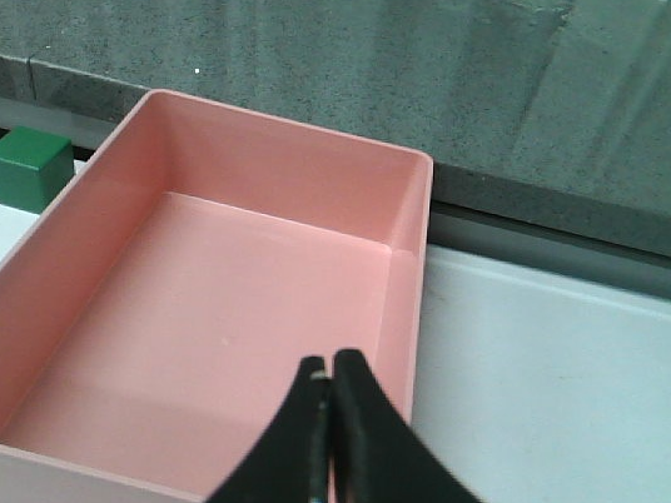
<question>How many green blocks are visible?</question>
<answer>One</answer>
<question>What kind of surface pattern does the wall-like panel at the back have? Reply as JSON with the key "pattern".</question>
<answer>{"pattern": "speckled"}</answer>
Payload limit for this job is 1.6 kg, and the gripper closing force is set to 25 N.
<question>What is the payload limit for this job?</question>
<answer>1.6 kg</answer>
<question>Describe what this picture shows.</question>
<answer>An empty pink bin sits on a pale surface in front of a dark grey speckled panel, with a green block to its left and dark gripper fingers at the bottom.</answer>
<question>Find the distance between the pink bin at x=413, y=259 and the spot at x=188, y=140. [cm]</question>
<answer>22.3</answer>
<question>From where this photo was taken, how far away is the pink bin at x=413, y=259? [cm]</question>
<answer>43.3</answer>
